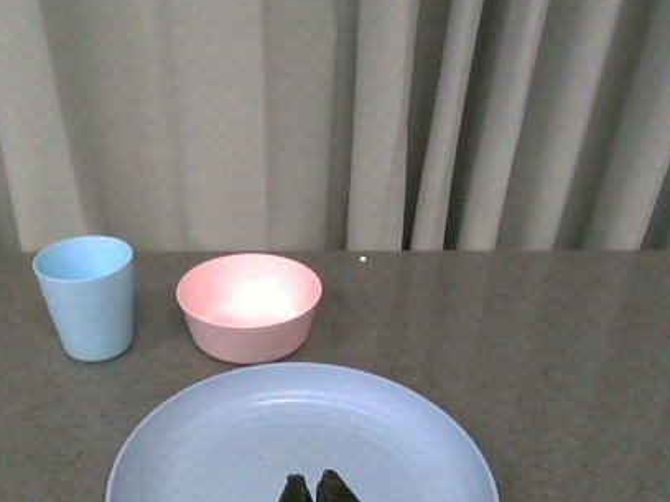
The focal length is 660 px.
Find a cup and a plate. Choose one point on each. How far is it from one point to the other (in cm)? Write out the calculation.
Cup: at (78, 306), depth ≈ 49.0 cm
Plate: at (198, 476), depth ≈ 41.3 cm
Difference in the image plane ≈ 14.7 cm
Depth difference = 49.0 − 41.3 = 7.7 cm
Total distance = √(difference in the image plane² + depth difference²) = √(14.7² + 7.7²) = 16.6 cm
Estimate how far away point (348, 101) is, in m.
0.642
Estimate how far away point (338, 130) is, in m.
0.657
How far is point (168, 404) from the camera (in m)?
0.436
